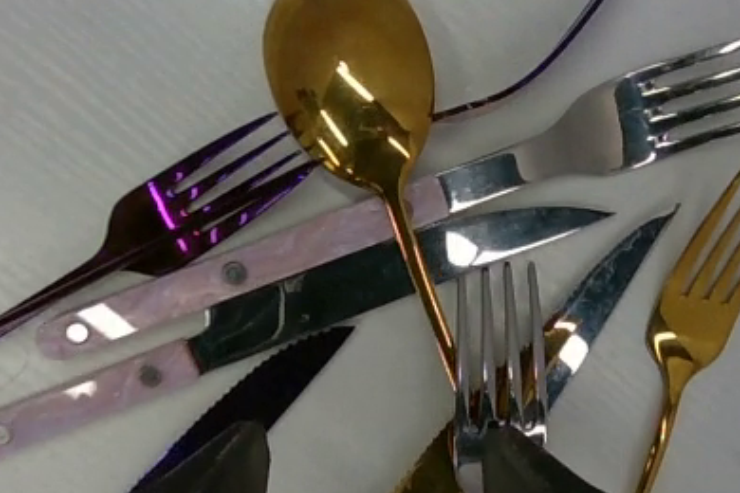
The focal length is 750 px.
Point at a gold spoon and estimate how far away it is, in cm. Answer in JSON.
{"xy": [346, 44], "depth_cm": 18.1}
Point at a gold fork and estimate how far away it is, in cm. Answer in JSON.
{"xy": [704, 294], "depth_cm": 20.6}
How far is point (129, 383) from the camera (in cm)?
20.4
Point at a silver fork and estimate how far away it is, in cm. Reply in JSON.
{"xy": [619, 127], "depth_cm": 19.3}
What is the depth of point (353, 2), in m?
0.180
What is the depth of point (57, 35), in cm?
18.4
